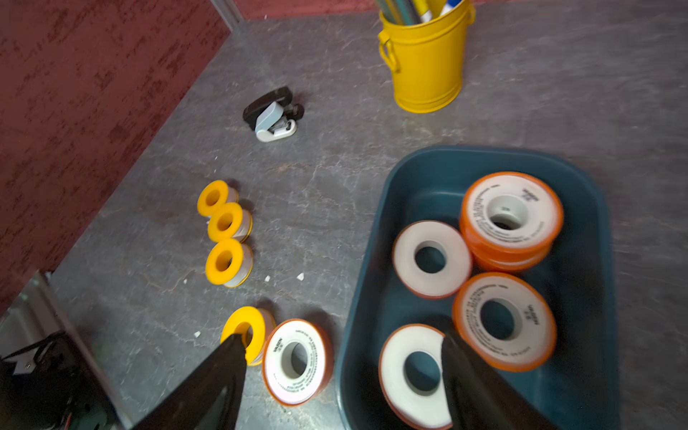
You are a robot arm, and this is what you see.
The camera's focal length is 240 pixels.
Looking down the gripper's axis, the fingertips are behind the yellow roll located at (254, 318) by 13.2 centimetres.
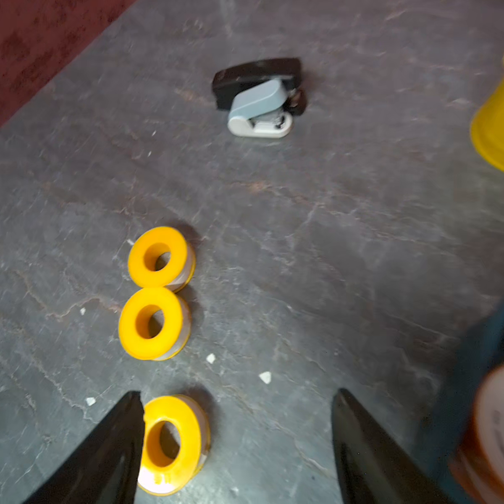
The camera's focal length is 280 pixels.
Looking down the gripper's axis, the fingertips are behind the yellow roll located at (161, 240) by 17.9 centimetres.
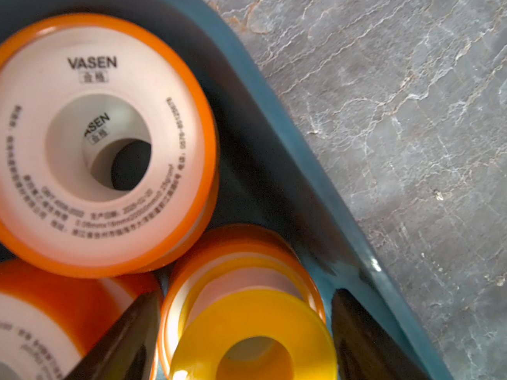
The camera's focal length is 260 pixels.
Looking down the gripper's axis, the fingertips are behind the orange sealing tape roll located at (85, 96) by 1.6 centimetres.
